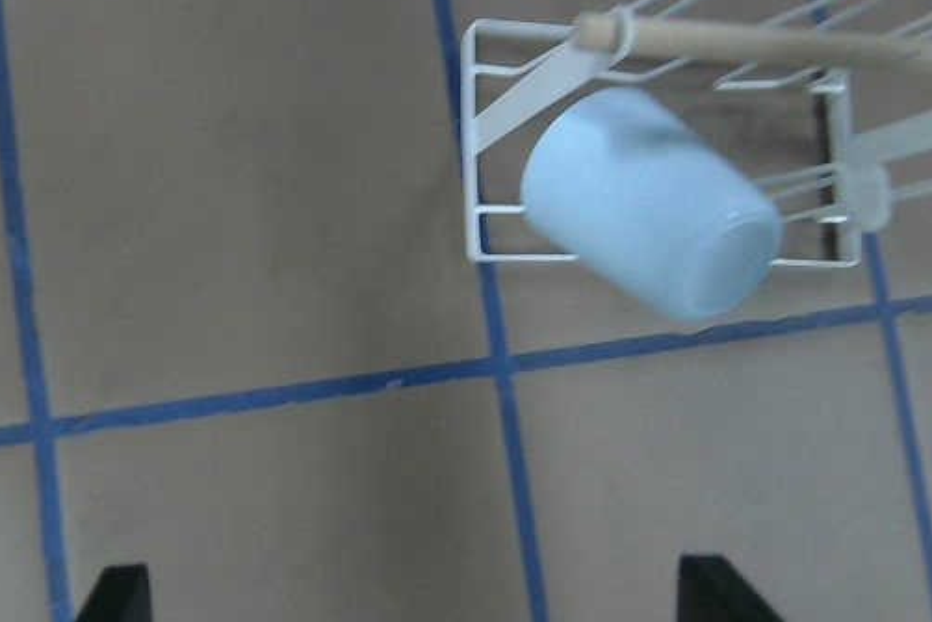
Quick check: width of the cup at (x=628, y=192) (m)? 0.065 m
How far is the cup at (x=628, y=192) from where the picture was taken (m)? 0.338 m
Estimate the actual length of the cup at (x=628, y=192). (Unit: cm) 10.3 cm
